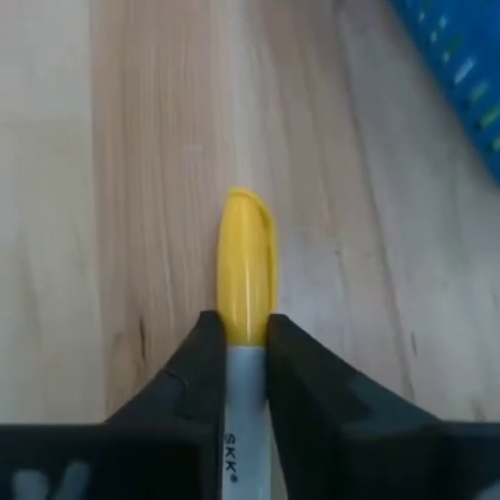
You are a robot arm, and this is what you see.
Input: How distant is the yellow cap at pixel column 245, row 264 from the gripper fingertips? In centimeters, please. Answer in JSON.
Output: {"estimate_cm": 1.6}
